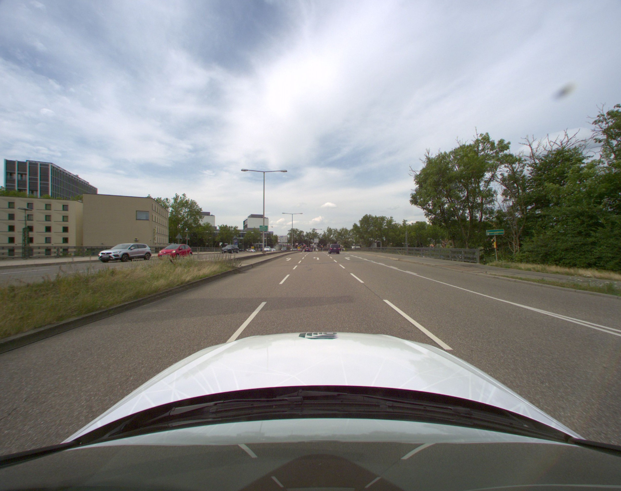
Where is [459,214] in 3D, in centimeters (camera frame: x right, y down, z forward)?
(1275, -257, 2045)

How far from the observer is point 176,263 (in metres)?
11.7

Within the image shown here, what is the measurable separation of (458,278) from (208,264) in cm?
1278

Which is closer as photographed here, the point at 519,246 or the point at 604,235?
the point at 604,235

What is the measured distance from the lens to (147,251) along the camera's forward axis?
22.0 m

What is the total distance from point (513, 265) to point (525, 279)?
473 centimetres

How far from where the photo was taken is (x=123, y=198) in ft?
182

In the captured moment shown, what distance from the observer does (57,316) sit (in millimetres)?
4354

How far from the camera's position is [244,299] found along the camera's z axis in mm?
6794

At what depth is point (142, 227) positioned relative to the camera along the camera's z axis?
56.9m

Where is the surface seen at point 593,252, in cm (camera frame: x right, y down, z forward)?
(1402, 42, 1170)

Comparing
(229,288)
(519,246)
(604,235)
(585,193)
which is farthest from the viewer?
(519,246)

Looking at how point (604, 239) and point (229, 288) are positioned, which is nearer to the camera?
point (229, 288)

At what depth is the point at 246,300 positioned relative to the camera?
6.65 metres

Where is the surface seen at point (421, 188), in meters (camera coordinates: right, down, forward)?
(9.48, -4.90, 20.73)

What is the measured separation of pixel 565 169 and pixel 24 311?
24.0m

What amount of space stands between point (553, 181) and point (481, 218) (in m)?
5.20

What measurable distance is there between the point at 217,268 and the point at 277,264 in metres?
8.34

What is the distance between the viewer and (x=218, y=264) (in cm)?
1363

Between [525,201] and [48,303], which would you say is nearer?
[48,303]

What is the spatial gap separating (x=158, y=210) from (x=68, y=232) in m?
21.0

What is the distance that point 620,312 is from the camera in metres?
5.71

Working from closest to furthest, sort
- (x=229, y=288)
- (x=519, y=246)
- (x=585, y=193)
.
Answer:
(x=229, y=288) → (x=585, y=193) → (x=519, y=246)
